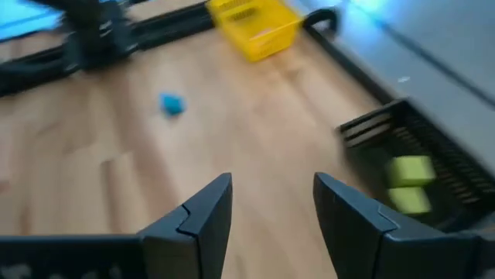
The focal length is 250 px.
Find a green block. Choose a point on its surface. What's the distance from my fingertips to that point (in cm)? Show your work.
Where the fingertips would meet: at (277, 183), depth ~ 10.9 cm
Green block: at (411, 173), depth ~ 28.7 cm
Ahead = object depth - fingertip depth = 28.7 - 10.9 = 17.8 cm
Right of the fingertips ~ 17.3 cm
Down from the fingertips ~ 1.9 cm
Straight-line distance = sqrt(ahead**2 + right**2 + down**2) = sqrt(17.8**2 + 17.3**2 + 1.9**2) = 24.9 cm
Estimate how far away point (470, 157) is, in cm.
27.4
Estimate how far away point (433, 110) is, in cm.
147.5
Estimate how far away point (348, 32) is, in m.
1.933
